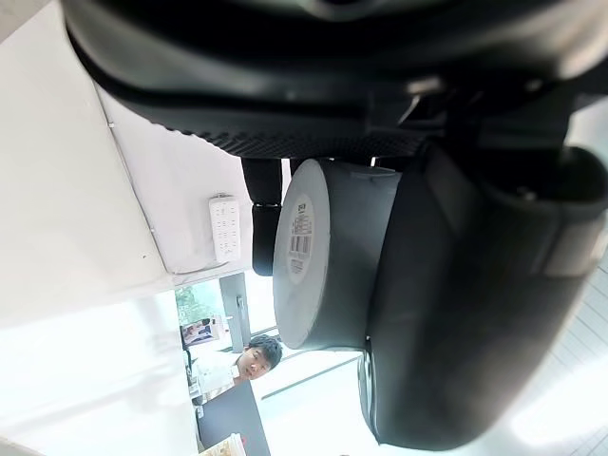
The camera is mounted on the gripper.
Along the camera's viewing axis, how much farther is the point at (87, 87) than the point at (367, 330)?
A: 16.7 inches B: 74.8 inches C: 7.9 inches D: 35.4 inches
A
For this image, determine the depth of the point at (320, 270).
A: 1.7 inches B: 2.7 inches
B
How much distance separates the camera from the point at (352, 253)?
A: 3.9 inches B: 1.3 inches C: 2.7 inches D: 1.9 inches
C
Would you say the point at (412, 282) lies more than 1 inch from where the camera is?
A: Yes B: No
A
